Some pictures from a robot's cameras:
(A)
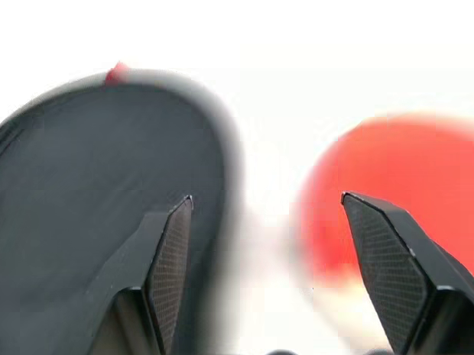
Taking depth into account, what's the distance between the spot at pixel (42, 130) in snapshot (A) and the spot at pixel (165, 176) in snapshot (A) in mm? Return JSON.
{"value_mm": 106}
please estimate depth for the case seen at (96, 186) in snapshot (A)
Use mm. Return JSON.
{"value_mm": 191}
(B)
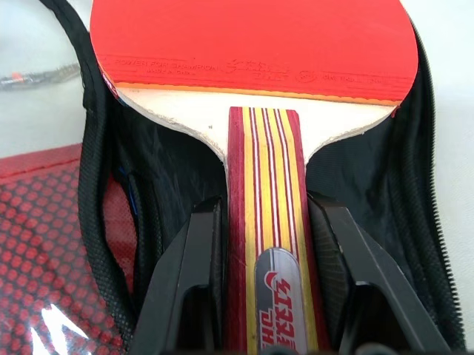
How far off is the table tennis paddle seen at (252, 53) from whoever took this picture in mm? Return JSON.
{"value_mm": 120}
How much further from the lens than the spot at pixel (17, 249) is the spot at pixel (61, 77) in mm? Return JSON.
{"value_mm": 49}
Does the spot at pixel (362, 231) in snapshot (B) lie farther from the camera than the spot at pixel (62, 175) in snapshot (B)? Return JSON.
{"value": false}
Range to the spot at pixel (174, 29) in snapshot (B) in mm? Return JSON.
{"value_mm": 119}
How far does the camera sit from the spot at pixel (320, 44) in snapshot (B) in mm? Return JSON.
{"value_mm": 126}
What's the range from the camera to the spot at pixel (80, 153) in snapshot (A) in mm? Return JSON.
{"value_mm": 206}
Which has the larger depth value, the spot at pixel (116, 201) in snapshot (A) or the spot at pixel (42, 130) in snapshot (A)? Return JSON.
{"value": "spot at pixel (42, 130) in snapshot (A)"}
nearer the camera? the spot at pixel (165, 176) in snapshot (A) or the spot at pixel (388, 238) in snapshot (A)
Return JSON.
{"value": "spot at pixel (388, 238) in snapshot (A)"}
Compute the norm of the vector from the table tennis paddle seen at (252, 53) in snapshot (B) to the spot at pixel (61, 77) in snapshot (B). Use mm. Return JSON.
{"value_mm": 101}
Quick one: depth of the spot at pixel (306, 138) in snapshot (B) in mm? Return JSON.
{"value_mm": 106}
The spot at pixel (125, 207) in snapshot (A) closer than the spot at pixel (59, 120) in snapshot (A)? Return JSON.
{"value": true}
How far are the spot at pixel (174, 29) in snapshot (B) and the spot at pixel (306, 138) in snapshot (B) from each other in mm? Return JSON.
{"value_mm": 70}
